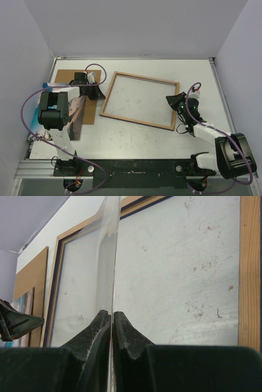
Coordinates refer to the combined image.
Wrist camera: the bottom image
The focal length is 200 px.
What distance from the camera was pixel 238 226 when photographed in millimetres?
204

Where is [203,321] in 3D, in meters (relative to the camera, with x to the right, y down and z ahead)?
(0.076, 0.030, 0.213)

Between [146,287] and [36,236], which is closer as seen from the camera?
[146,287]

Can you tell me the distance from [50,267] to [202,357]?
0.56 metres

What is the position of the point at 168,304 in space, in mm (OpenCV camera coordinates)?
(46, 13, 246)

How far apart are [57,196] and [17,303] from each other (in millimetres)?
403

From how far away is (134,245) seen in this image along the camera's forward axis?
30.7 cm

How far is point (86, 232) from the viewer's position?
420 millimetres

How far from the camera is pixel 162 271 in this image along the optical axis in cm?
26.2

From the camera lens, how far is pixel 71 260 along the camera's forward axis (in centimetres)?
45.0

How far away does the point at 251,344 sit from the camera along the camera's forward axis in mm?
176

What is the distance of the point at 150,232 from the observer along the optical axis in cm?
28.8

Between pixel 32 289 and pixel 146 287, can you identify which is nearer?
pixel 146 287

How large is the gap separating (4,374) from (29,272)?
27.83 inches

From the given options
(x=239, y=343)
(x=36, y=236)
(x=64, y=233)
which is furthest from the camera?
(x=36, y=236)

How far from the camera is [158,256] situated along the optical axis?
271 mm

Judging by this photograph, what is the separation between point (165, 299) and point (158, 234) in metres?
0.10

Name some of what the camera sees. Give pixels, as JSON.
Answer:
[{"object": "clear pane", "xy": [105, 251]}]
